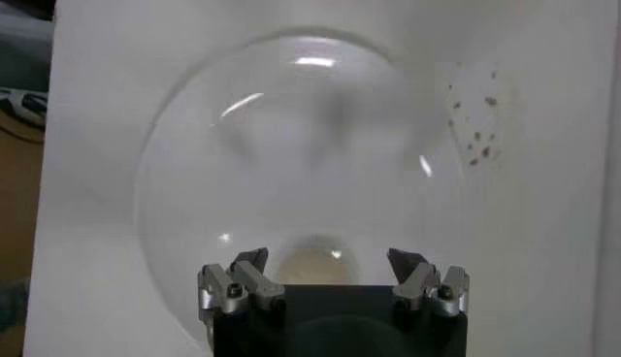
If I drew a straight line from point <108, 209> to point <552, 176>, how long would it be, in centimetres? Answer: 47.2
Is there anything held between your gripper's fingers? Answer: No, your fingers are open and don't appear to be holding anything.
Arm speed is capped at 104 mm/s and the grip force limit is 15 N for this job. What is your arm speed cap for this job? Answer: 104 mm/s
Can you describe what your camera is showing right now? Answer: Your open black and silver gripper is above a large, round, clear, shiny object on a white surface, with a pale beige round shape near the fingers and some brownish specks off to the right.
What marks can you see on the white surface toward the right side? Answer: There is a cluster of small brownish specks on the white surface.
Looking at this photo, what's the depth of point <414, 106>, in centimetres? Answer: 33.0
